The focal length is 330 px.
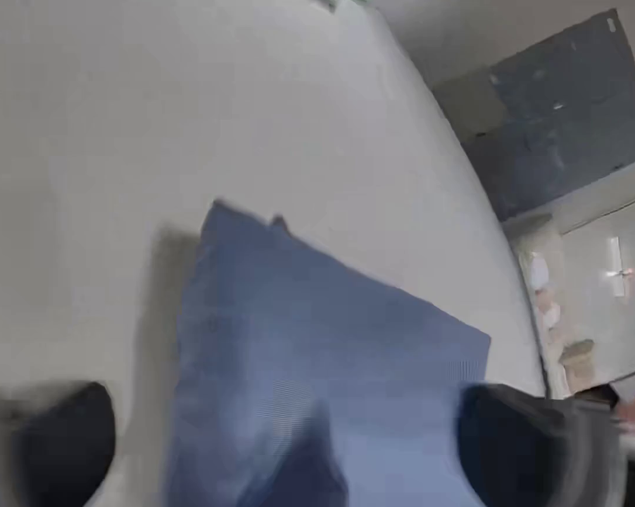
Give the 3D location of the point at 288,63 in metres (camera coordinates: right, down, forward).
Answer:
(-0.025, -0.180, 0.280)

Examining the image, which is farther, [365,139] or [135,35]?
[365,139]

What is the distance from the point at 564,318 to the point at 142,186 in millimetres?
4475

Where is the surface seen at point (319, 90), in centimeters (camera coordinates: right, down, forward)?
(0.4, -16.9, 31.7)

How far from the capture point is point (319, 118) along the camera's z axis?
0.957ft

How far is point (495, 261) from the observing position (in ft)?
2.992

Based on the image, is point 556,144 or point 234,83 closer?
point 234,83

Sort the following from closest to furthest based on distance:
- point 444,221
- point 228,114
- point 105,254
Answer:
point 105,254 → point 228,114 → point 444,221

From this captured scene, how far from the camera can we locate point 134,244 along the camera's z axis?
12.3cm

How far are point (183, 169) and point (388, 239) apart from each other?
21.8 cm

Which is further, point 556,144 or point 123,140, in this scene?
point 556,144

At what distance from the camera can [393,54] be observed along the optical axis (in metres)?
0.826

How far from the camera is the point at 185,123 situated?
0.161 m

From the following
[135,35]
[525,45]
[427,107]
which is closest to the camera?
[135,35]

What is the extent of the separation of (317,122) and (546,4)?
293.9 cm

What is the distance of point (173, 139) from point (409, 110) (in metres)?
0.636

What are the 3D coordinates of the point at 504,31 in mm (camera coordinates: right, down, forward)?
(1532, -1721, 1983)

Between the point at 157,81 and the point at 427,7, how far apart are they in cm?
278.3

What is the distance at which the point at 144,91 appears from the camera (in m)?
0.144

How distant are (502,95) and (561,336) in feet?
8.721

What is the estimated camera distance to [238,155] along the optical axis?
7.48 inches

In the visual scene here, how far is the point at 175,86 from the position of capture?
16.2 centimetres

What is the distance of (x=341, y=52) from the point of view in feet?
1.410
